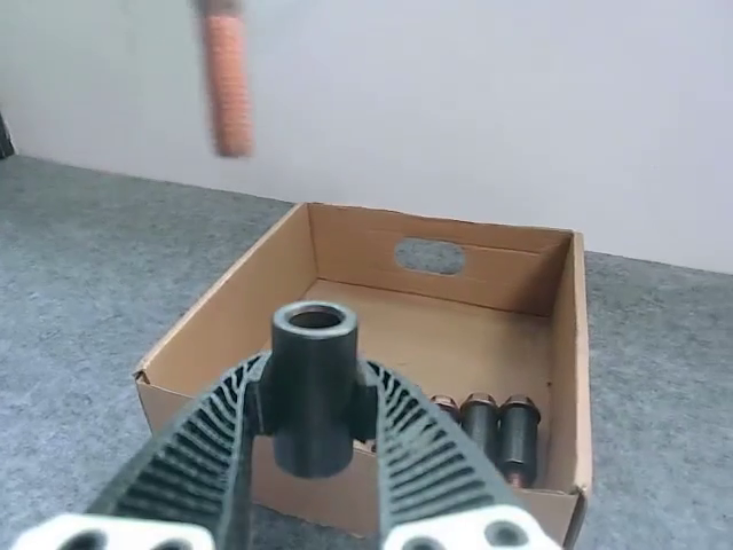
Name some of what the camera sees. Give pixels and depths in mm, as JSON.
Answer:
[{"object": "black sleeve", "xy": [312, 384], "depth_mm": 109}]

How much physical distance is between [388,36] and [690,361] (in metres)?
0.322

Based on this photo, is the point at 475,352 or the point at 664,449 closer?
the point at 664,449

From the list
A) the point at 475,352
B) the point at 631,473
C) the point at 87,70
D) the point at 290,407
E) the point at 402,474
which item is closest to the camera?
the point at 402,474

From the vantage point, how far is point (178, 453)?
0.296 ft

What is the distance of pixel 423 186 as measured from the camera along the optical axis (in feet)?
1.557

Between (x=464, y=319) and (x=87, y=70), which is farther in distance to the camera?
(x=87, y=70)

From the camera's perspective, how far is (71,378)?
1.086ft

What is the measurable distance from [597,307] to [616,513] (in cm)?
17.1

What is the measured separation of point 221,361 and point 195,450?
204 mm

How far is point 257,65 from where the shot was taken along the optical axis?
0.484m

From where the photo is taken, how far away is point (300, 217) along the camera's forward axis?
1.201 ft

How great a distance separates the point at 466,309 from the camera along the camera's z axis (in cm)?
37.0

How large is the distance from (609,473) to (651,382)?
81 millimetres

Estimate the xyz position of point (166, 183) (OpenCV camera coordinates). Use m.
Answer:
(-0.245, -0.107, 0.612)

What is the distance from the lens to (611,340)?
34.3 centimetres

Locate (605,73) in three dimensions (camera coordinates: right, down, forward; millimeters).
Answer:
(162, -141, 366)

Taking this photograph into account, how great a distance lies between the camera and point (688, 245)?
404 mm
